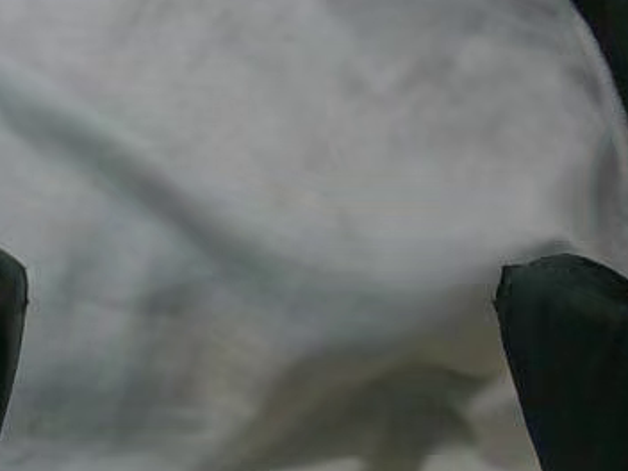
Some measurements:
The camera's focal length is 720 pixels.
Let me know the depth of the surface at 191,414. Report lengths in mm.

Approximately 179 millimeters.

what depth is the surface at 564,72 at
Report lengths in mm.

The camera is 254 millimeters from the surface at 564,72.

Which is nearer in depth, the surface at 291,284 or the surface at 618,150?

That would be the surface at 291,284.

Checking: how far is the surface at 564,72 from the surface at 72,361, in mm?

The distance is about 183 millimeters.

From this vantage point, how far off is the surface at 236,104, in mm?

193 millimeters or so.

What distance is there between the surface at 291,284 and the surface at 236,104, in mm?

About 53 millimeters apart.

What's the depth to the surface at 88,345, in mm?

It's roughly 177 millimeters from the lens.

